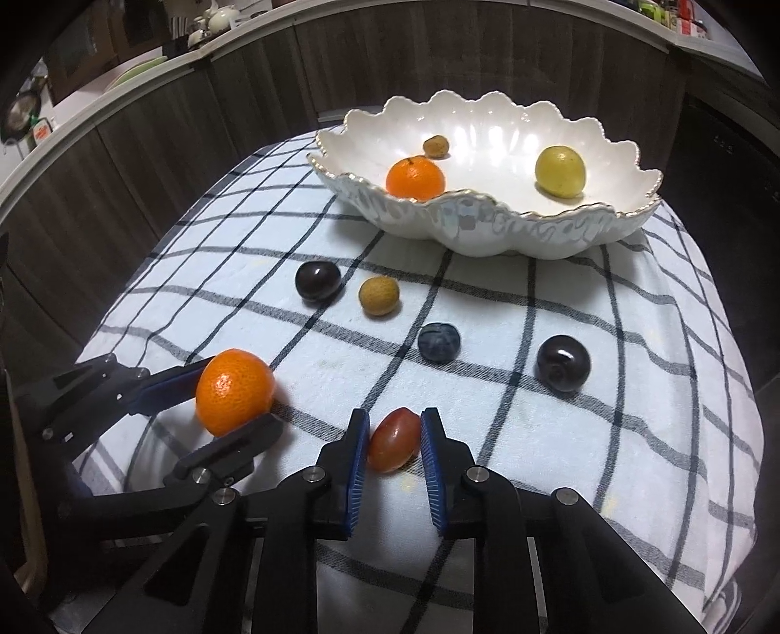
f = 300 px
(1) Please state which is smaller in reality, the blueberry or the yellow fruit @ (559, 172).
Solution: The blueberry
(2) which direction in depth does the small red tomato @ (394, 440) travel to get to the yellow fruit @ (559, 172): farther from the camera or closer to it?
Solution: Farther
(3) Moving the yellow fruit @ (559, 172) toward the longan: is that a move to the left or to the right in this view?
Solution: Left
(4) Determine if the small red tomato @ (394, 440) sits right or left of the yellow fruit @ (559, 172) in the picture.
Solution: Left
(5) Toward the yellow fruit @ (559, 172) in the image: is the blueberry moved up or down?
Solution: Up
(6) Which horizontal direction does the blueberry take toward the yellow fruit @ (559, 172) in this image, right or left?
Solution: Right
